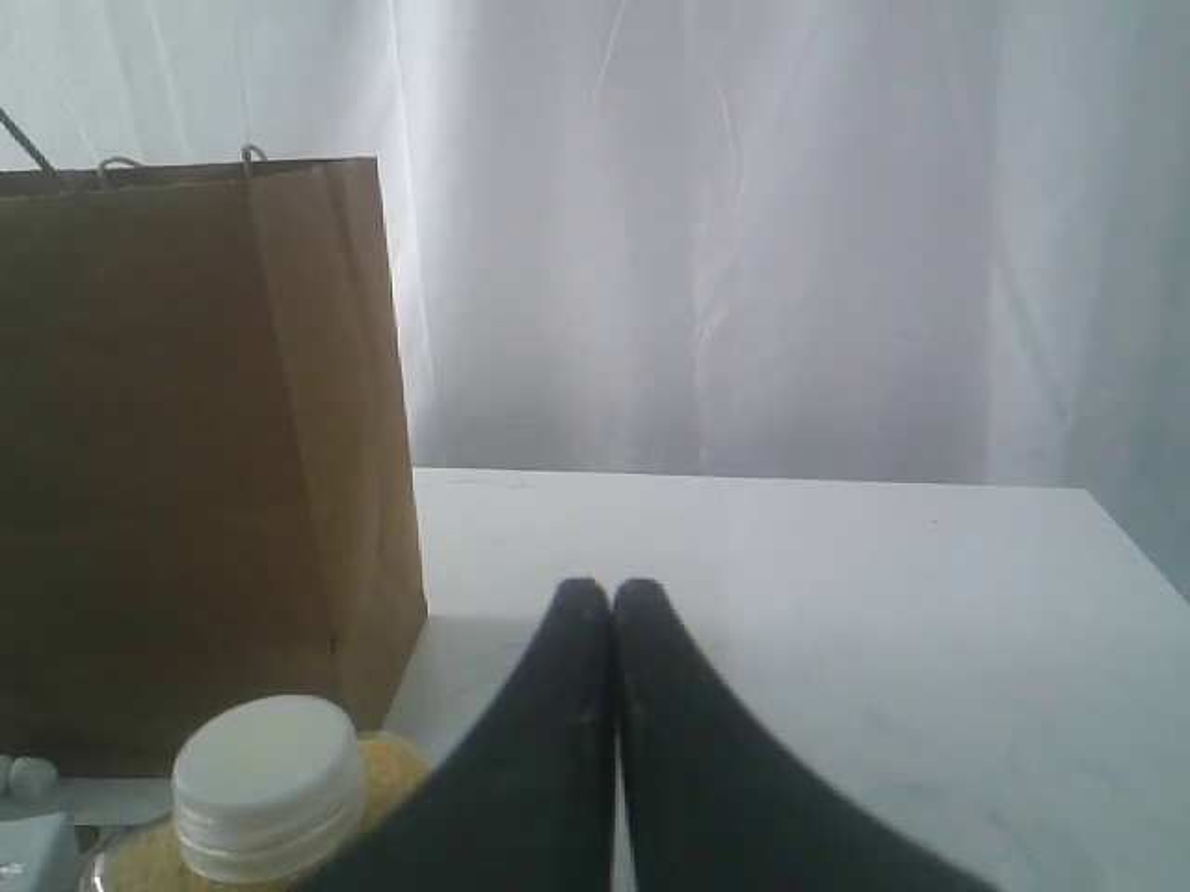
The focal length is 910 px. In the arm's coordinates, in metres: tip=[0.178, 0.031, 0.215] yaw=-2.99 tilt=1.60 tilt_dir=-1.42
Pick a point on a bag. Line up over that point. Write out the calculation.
Bag: at (209, 519)
Going straight down, the gripper lands: below the image
Error right in the image ≈ -0.157 m
Error up in the image ≈ 0.244 m
Image right, in the arm's axes = (cos(yaw), sin(yaw)) = (cos(-2.99), sin(-2.99)) = (-0.989, -0.151)
Image up, in the arm's axes = (-sin(yaw), cos(yaw)) = (0.151, -0.989)
Move = error right · image right + error up · image up = -0.157 · (-0.989, -0.151) + 0.244 · (0.151, -0.989) = (0.192, -0.218) m
Target = tip + move = (0.178, 0.031) + (0.192, -0.218) = (0.370, -0.187) m
Length of the move = √(0.192² + (-0.218)²) = 0.290 m
Already lined up (within 0.02 m)? 0.290 ≥ 0.02, so no
